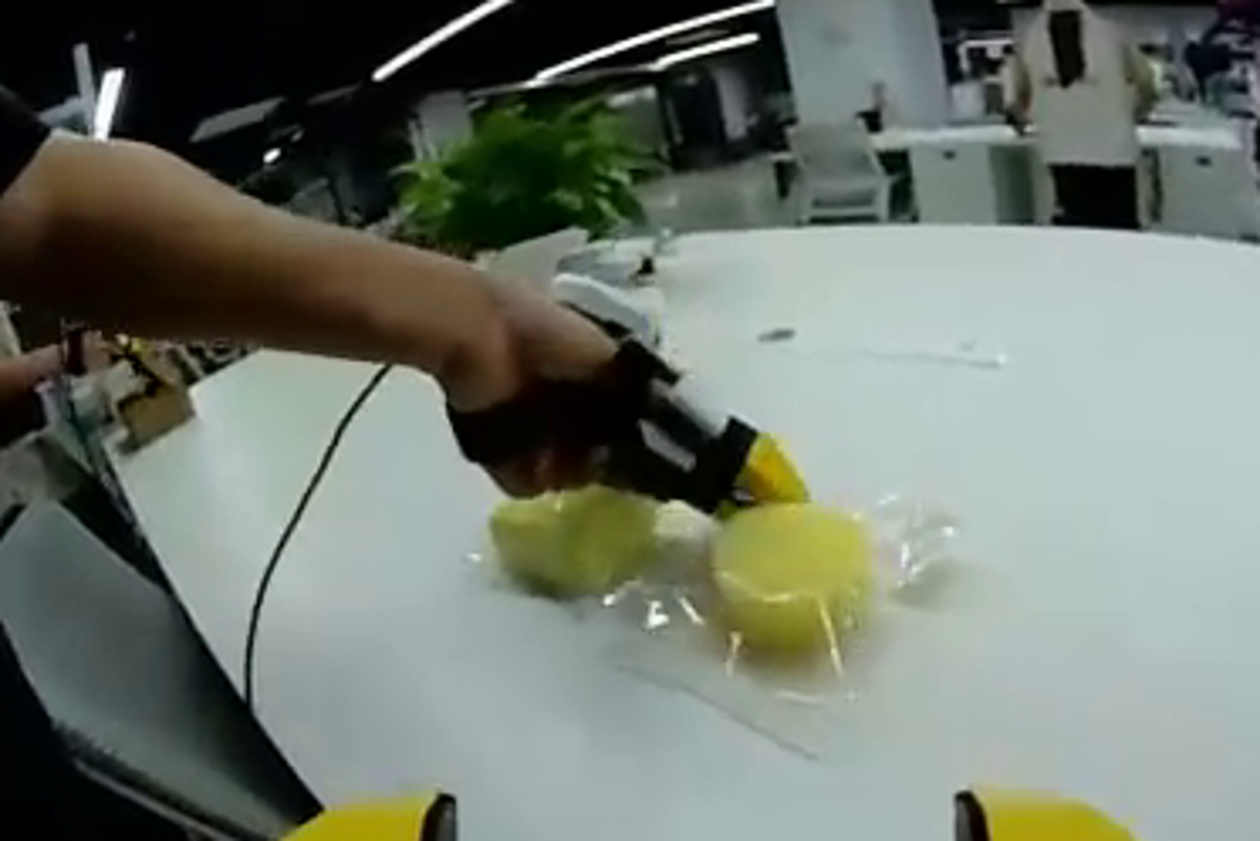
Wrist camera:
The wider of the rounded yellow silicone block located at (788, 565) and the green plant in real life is the green plant.
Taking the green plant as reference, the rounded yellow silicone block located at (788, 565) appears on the right side in the photo.
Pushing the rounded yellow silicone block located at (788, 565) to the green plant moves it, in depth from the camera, farther
